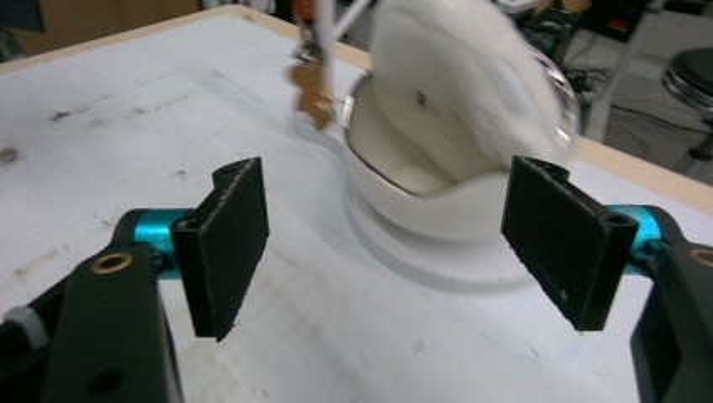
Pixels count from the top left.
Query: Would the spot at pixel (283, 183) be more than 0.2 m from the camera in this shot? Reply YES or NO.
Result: YES
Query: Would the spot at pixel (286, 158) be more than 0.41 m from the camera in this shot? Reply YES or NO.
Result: NO
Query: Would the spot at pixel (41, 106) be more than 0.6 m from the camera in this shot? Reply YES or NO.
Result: NO
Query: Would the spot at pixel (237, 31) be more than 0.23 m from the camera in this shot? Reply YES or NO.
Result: YES
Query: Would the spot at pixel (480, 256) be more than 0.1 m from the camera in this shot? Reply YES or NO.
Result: YES
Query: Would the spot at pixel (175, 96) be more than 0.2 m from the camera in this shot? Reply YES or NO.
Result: YES
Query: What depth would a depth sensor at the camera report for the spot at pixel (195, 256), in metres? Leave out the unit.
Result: 0.07
